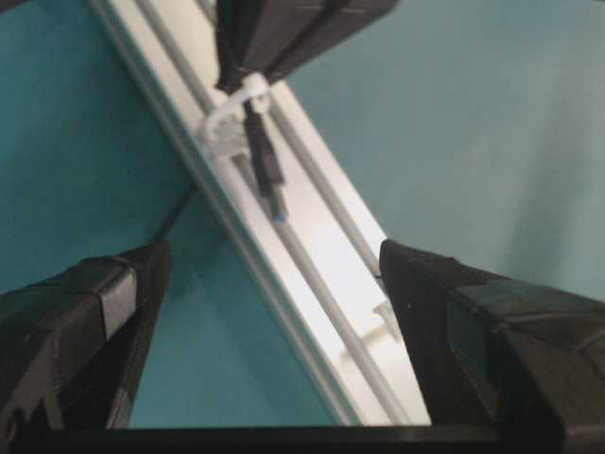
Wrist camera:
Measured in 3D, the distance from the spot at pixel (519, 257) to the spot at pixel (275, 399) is 160 mm.
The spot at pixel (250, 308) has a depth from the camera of 280 mm.
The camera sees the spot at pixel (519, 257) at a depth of 333 mm.
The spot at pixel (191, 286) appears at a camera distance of 276 mm.
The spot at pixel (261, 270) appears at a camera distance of 272 mm.
